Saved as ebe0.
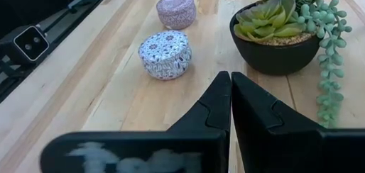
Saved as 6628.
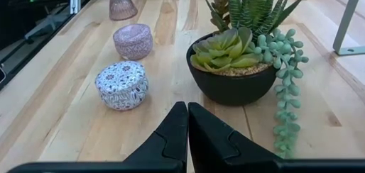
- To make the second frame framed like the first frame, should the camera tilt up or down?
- down
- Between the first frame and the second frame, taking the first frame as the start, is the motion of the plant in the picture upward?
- no
